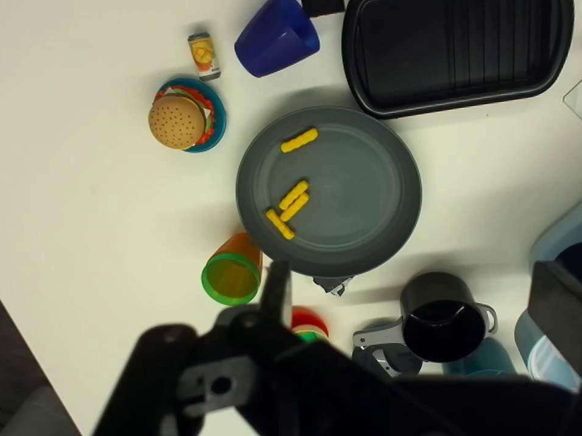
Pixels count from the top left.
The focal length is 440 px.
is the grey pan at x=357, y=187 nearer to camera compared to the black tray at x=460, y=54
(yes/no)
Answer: no
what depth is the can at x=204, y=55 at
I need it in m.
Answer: about 0.553 metres
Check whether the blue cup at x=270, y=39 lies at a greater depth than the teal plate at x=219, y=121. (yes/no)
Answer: no
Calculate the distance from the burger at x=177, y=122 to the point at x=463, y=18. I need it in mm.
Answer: about 364 millimetres
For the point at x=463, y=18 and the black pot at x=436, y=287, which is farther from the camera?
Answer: the black pot at x=436, y=287
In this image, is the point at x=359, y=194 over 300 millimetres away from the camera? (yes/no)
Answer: yes
